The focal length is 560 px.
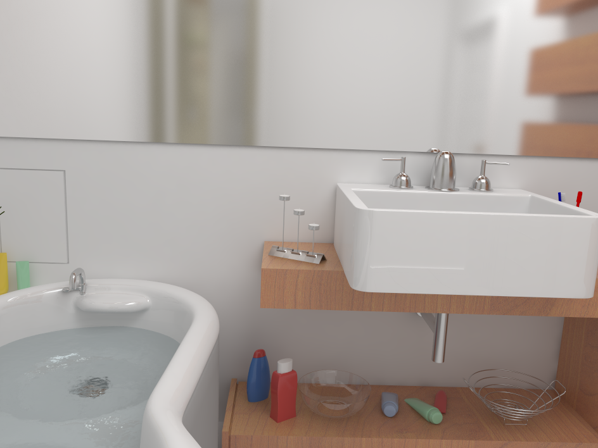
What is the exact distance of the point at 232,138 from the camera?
6.26 feet

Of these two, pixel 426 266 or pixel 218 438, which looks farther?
pixel 218 438

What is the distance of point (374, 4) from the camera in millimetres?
1840

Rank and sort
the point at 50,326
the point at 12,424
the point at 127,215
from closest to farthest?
the point at 12,424
the point at 50,326
the point at 127,215

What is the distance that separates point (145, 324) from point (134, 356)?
0.74 feet

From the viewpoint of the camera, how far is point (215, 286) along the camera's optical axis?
6.62 feet

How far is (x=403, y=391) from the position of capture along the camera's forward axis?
2.07m

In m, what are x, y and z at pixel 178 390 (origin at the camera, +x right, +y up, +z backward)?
(-0.26, -0.36, -1.22)

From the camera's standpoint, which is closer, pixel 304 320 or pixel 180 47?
pixel 180 47

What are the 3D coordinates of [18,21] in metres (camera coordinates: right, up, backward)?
(-0.91, 0.66, -1.81)

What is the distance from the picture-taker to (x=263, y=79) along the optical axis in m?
1.87

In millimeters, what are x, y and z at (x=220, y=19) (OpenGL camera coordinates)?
(-258, 670, -1833)

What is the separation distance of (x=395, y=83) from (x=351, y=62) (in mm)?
164

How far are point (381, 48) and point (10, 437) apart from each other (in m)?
1.53

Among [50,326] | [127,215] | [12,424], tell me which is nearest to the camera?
[12,424]

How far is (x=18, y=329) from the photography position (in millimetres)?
1733

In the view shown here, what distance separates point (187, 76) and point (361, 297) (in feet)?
3.03

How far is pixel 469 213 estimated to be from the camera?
1434 mm

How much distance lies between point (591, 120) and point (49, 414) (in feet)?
6.20

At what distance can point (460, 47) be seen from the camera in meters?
1.88

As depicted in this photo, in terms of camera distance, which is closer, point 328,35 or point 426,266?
point 426,266

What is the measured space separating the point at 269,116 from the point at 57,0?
773 millimetres

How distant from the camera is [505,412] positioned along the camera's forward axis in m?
1.82
